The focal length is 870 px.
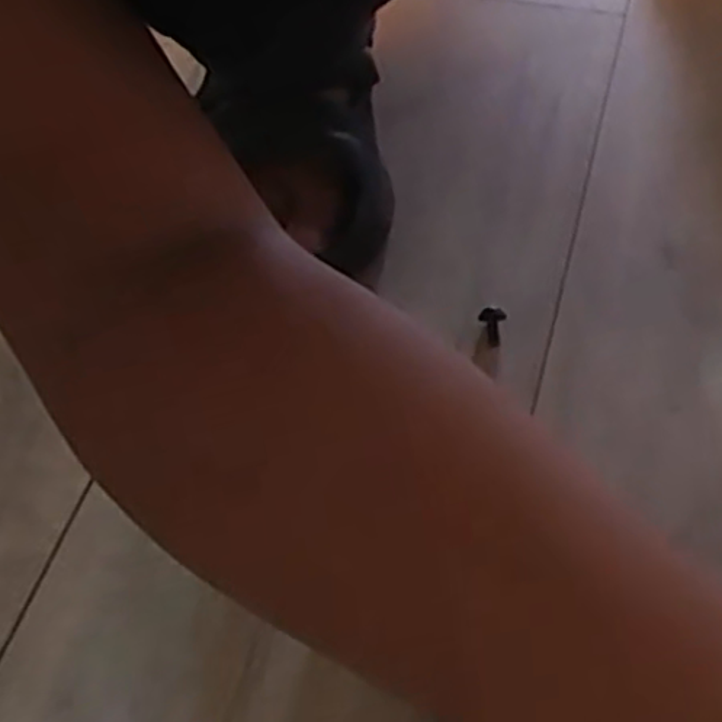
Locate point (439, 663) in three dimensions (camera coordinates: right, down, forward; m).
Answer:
(0.018, 0.068, 0.197)

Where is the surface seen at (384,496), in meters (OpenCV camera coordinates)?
(0.006, 0.033, 0.212)

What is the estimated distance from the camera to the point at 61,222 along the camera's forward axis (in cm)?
24.5

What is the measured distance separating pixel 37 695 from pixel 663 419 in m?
0.316

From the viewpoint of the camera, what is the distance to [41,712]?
0.386 meters

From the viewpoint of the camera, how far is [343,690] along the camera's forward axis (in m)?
0.376

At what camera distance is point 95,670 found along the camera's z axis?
39.4 cm

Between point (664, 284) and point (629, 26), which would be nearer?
point (664, 284)

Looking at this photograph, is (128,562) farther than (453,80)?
No

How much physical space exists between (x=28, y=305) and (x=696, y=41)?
492 mm

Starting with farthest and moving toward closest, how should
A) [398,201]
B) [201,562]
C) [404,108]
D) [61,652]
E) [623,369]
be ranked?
[404,108], [398,201], [623,369], [61,652], [201,562]

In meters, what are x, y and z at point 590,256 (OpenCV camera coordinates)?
(0.130, -0.059, 0.487)

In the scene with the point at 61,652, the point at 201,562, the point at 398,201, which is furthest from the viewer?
the point at 398,201

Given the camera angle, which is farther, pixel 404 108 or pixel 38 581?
pixel 404 108

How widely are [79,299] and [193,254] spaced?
33 millimetres

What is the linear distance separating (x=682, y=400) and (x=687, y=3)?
1.036ft

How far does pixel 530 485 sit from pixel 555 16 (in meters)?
0.486

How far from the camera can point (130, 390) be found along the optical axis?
23.8 centimetres

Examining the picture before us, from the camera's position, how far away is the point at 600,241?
492 millimetres

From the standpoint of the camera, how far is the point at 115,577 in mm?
416

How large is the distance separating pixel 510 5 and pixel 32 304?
18.92 inches

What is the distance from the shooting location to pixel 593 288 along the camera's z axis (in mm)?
475

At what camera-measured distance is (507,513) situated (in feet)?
0.686
